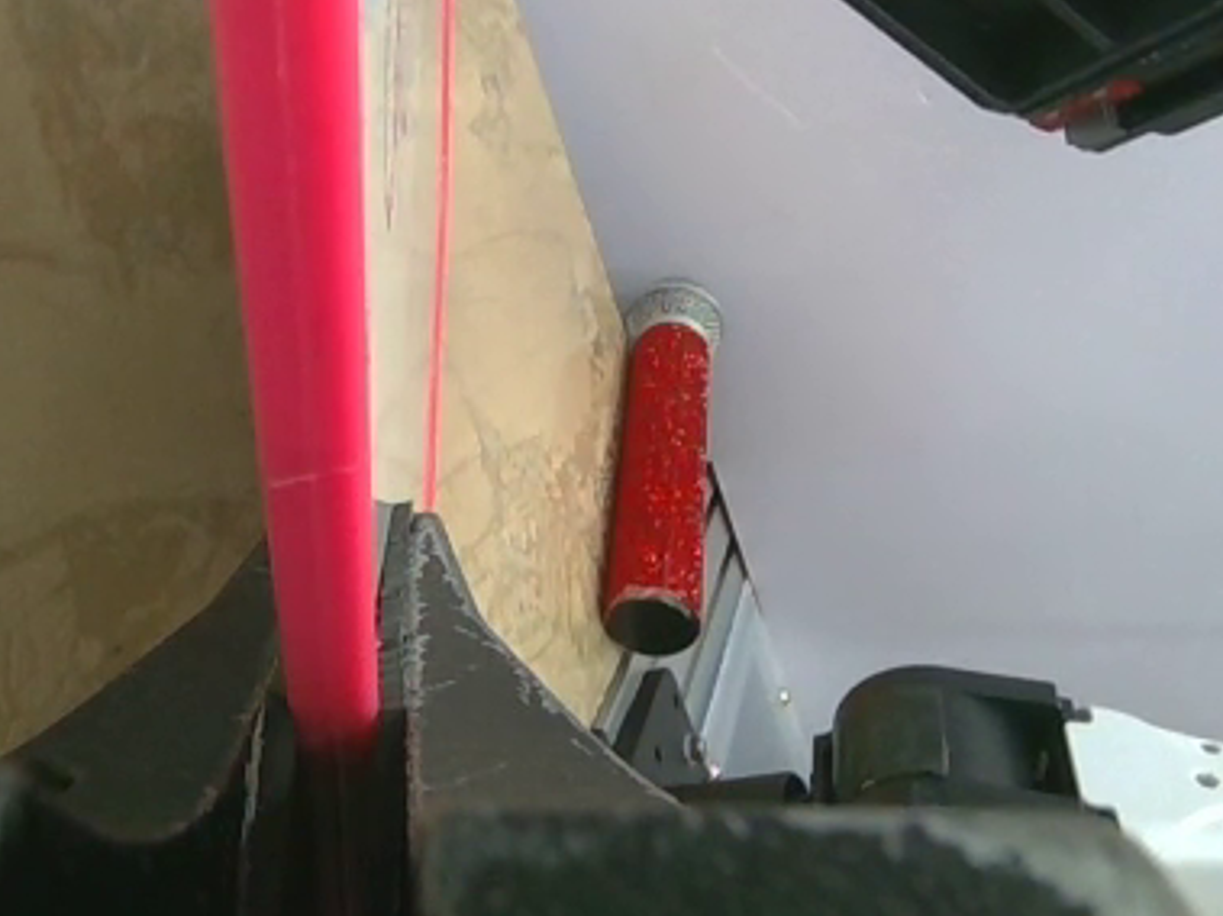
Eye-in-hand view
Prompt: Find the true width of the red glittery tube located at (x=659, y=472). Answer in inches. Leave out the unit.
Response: 1.7

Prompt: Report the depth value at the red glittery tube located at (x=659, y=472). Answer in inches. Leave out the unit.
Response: 22.2

